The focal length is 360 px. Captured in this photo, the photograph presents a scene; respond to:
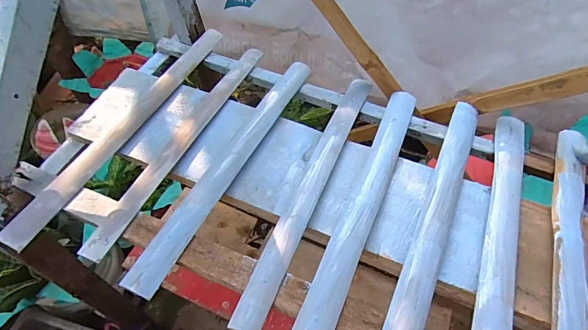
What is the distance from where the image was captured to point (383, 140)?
576mm

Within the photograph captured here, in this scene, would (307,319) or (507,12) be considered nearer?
(307,319)

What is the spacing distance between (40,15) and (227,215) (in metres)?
0.659

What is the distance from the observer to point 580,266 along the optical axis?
0.437 m

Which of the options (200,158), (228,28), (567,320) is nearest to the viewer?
(567,320)

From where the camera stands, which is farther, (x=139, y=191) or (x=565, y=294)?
(x=139, y=191)

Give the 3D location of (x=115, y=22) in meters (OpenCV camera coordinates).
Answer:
(-0.627, -0.501, 1.262)

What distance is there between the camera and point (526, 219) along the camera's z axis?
503 mm

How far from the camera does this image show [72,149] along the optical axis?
628mm

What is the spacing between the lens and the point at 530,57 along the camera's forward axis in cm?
93.8

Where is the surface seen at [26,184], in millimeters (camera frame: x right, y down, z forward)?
(-417, 30, 560)

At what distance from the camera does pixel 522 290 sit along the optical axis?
447 mm

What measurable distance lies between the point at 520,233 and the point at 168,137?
1.815ft

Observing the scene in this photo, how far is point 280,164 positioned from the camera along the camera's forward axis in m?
0.572

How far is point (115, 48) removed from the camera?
4.449 ft

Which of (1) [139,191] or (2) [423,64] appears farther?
(2) [423,64]

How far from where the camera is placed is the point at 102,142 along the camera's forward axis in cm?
57.1

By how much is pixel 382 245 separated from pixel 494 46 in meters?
0.761

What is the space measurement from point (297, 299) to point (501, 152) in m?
0.397

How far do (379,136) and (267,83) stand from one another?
0.782 ft

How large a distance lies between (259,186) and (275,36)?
2.616 feet

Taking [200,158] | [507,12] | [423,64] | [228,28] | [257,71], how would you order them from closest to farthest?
[200,158] < [257,71] < [507,12] < [423,64] < [228,28]

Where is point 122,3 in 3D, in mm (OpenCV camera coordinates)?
(-582, -549, 1219)
